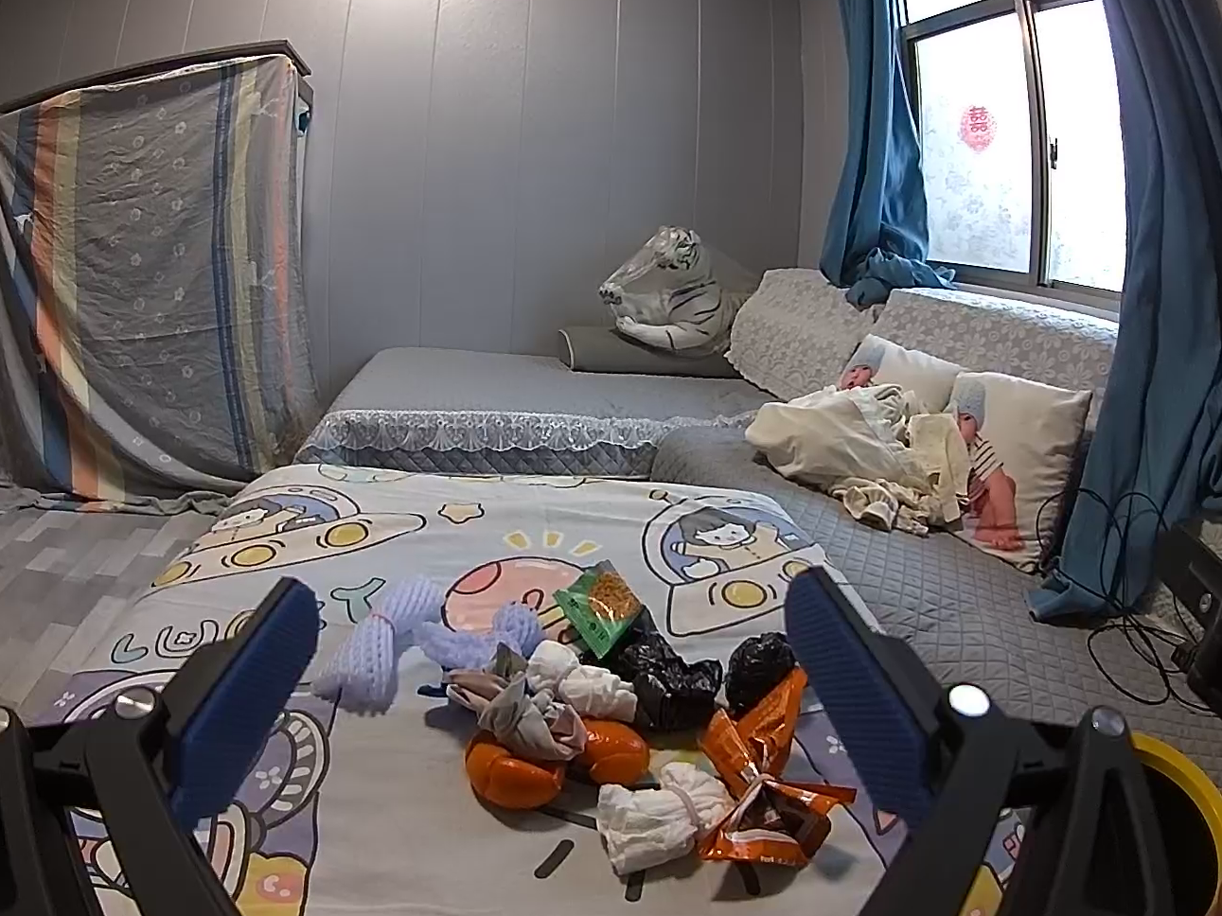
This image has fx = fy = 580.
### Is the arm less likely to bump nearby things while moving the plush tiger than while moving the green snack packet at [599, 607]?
no

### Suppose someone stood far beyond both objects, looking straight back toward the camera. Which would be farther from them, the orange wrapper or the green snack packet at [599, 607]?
the orange wrapper

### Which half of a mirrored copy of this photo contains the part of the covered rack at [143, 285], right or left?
right

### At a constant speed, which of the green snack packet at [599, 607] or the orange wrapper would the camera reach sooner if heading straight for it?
the orange wrapper

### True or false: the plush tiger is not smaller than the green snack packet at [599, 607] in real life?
true

